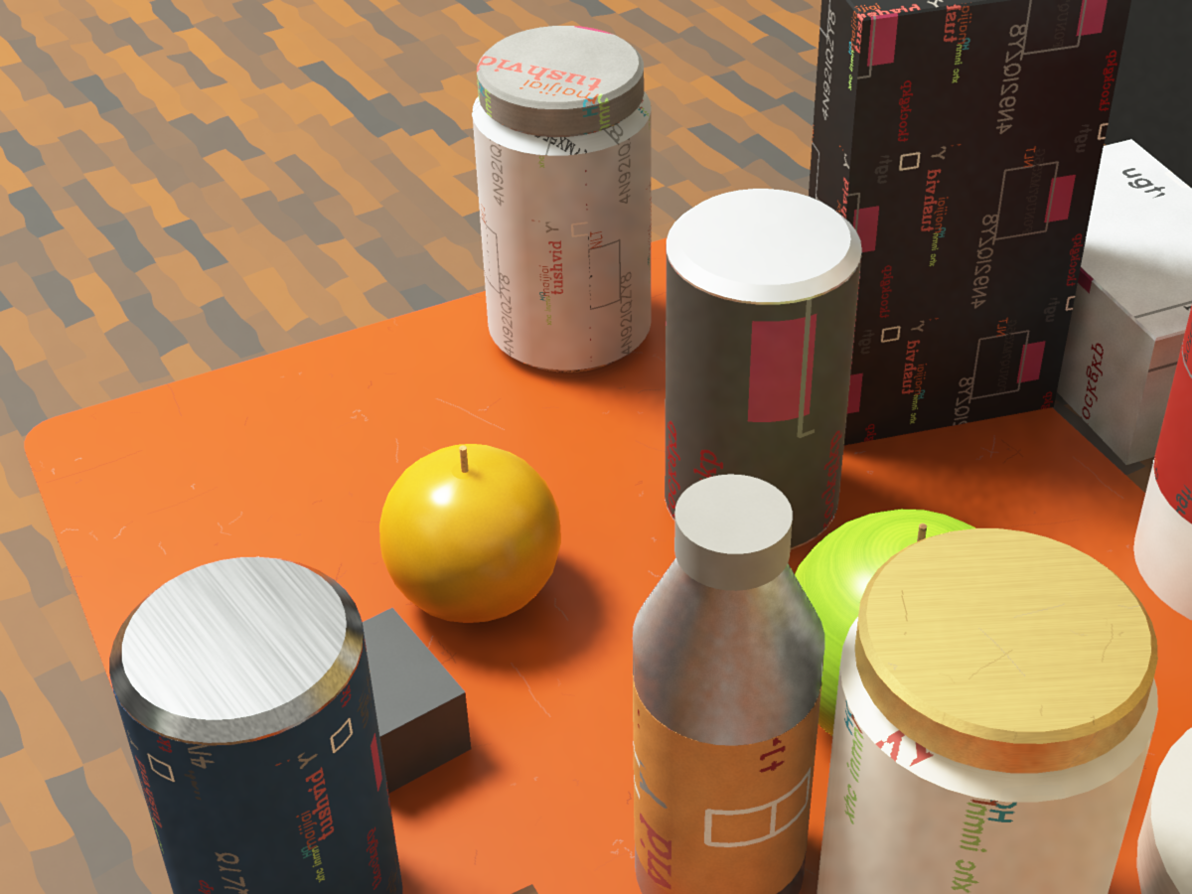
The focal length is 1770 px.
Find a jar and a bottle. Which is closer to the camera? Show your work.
Jar: pixel (564, 196), depth ~ 67.6 cm
Bottle: pixel (725, 700), depth ~ 46.1 cm
Comparison: 46.1 < 67.6
Closer: bottle
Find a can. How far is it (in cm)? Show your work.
Pixel: (257, 732)
Edges: (132, 754), (376, 717)
Apparent span = sqrt((376 - 132)**2 + (754 - 717)**2) = 247 px
Actual span ~ 6.4 cm
Depth = focal length * actual span / apparent span = 1770 * 6.4 / 247 = 45.9 cm
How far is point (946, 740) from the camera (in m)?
0.428
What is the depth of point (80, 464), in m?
0.701
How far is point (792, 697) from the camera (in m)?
0.467
